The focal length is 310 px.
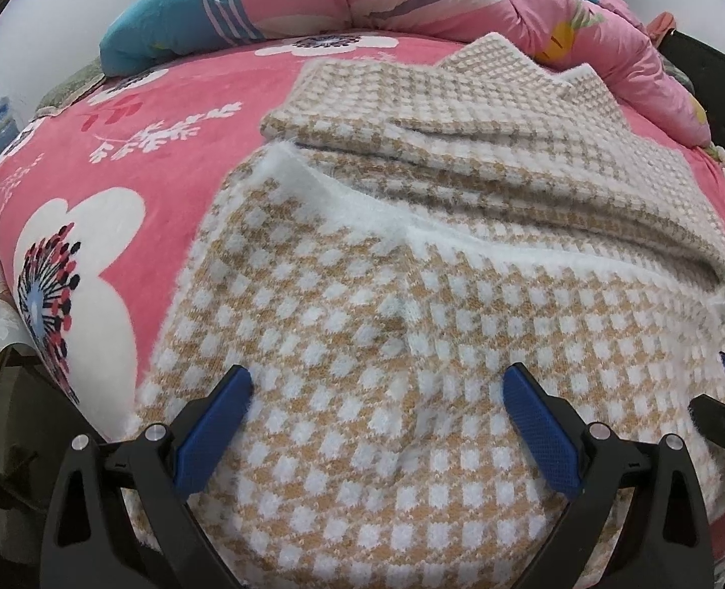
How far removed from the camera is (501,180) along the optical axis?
142 millimetres

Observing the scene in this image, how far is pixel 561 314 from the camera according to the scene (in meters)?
0.11

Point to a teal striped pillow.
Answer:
(183, 21)

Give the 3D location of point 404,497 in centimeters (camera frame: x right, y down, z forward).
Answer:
(1.2, 6.3, 8.0)

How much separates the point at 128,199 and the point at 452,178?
0.708ft

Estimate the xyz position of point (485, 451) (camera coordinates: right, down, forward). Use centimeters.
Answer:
(4.0, 5.3, 8.8)

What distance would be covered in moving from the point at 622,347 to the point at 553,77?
334 mm

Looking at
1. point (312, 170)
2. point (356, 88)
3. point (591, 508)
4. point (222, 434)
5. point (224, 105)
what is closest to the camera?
point (591, 508)

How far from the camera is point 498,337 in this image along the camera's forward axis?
107 mm

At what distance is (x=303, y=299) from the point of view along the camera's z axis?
119 mm

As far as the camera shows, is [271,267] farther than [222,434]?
Yes

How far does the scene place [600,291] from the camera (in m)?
0.11

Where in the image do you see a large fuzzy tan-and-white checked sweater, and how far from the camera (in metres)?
(425,314), 0.110 metres

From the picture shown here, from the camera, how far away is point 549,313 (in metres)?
0.11

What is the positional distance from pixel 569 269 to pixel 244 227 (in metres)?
0.14

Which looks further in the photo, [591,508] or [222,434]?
[222,434]

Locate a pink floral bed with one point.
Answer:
(138, 128)

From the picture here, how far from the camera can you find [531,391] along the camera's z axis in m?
0.09

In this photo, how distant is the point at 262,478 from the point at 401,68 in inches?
10.27

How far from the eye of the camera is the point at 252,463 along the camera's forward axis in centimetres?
8.6
